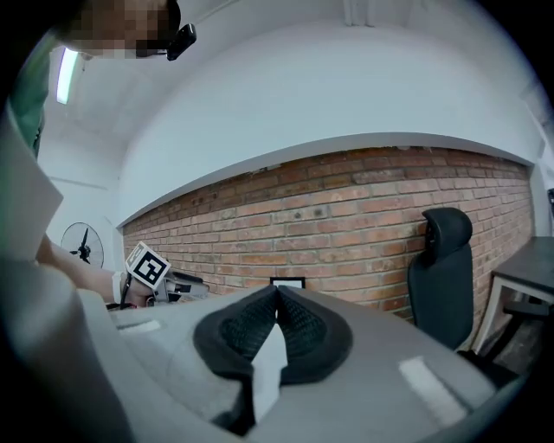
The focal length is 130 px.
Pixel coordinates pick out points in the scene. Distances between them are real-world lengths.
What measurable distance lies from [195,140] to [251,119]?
0.380m

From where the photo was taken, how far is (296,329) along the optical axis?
0.076 metres

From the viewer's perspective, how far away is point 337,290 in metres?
0.467

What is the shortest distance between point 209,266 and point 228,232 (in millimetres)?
248

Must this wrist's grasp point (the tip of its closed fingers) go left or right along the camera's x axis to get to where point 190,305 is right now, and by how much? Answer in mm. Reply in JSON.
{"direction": "left", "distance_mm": 48}

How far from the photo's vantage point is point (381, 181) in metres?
0.445

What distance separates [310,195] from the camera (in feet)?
1.755

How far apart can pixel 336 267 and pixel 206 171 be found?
709mm

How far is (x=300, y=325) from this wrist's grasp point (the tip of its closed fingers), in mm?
44

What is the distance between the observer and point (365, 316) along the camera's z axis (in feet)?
0.183

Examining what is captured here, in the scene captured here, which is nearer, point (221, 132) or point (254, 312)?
point (254, 312)

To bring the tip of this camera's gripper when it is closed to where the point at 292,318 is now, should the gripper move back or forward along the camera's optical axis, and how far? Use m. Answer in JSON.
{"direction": "back", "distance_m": 0.025}

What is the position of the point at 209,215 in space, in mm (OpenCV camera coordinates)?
(-400, -27, 704)

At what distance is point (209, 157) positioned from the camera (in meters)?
0.555

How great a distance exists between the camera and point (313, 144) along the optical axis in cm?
42.4

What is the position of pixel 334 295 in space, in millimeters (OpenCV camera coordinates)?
(230, 310, 467)

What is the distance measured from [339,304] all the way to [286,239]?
1.578ft

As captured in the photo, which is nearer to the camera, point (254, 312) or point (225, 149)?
point (254, 312)

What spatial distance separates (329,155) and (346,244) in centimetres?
38.5

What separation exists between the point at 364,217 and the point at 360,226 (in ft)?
0.127

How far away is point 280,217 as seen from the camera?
22.41 inches

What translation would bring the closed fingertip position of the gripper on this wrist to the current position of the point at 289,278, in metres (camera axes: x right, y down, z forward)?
(0.054, 0.193, 0.413)

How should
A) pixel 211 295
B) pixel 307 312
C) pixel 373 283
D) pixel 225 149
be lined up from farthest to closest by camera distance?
pixel 211 295 → pixel 225 149 → pixel 373 283 → pixel 307 312

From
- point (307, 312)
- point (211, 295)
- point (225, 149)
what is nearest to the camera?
point (307, 312)

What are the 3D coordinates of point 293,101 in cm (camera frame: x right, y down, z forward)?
(6.2, -50.1, 44.2)

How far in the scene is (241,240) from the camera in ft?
2.040

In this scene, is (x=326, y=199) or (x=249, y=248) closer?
(x=326, y=199)
